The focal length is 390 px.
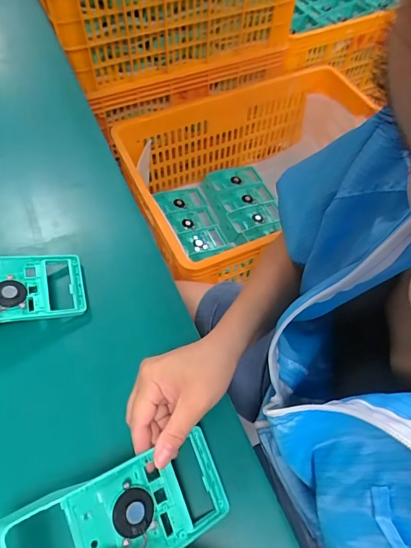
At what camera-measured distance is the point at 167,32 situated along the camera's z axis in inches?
39.73

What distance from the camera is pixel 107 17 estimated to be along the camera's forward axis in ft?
3.038

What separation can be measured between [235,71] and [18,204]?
0.919 m

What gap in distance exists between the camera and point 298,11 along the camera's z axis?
1.479 metres

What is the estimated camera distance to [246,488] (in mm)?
406

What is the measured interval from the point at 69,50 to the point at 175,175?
1.445ft

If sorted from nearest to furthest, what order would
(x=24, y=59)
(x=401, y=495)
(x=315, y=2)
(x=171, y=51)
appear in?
1. (x=401, y=495)
2. (x=24, y=59)
3. (x=171, y=51)
4. (x=315, y=2)

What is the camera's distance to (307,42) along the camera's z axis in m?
1.274

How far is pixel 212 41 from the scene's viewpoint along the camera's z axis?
3.581ft

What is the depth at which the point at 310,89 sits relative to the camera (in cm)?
117.4

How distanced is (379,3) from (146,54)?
1.044m

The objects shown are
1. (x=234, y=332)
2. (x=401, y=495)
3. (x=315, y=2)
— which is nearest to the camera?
(x=401, y=495)

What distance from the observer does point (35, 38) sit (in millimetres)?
798

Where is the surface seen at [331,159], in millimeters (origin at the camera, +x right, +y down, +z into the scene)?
(126, -114, 390)

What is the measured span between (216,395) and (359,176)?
0.216m

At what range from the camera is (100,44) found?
968mm

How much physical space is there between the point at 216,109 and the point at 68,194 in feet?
2.224

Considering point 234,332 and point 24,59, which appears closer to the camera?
point 234,332

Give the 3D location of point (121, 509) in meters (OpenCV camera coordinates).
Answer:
(-0.068, 0.191, 0.316)

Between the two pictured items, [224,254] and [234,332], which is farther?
[224,254]

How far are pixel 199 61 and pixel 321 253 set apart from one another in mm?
964

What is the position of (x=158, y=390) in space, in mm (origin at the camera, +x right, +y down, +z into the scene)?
(-40, 99, 334)

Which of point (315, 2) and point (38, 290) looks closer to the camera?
point (38, 290)
